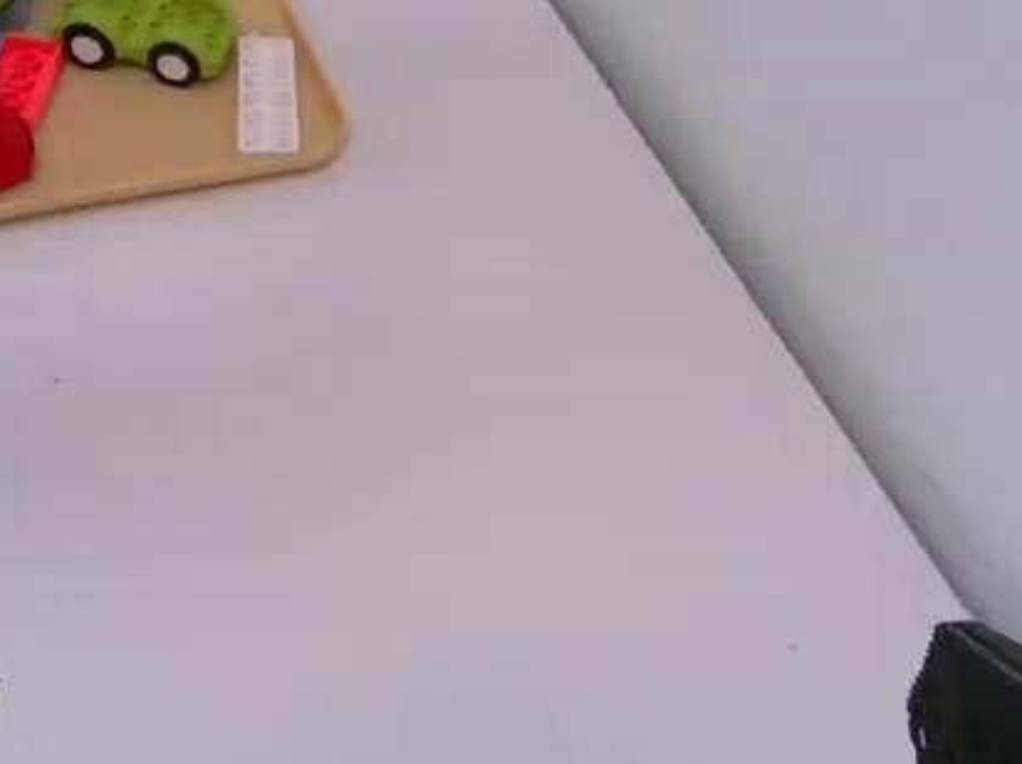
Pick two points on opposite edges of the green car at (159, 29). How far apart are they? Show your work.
Actual size ~ 9.1 cm
Opposite edges: (64, 8), (230, 46)
Size in the image = sqrt((230 - 64)**2 + (46 - 8)**2) = 170 px
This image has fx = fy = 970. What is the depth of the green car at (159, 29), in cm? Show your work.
Distance from the camera = focal length * actual size / size in the image = 970 * 9.1 / 170 = 51.9 cm
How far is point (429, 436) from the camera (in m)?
0.44
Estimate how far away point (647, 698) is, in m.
0.38
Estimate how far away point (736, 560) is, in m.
0.42
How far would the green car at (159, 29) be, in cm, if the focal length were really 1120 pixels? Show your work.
Distance from the camera = focal length * actual size / size in the image = 1120 * 9.1 / 170 = 60.0 cm
